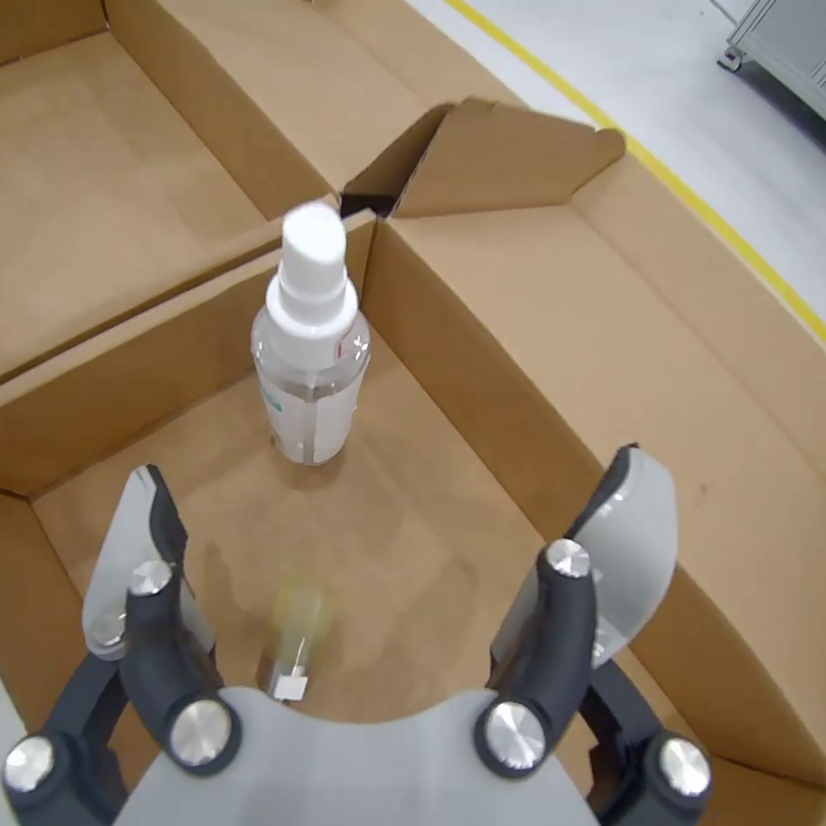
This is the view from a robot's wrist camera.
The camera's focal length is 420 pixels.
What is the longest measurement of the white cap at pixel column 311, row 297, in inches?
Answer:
2
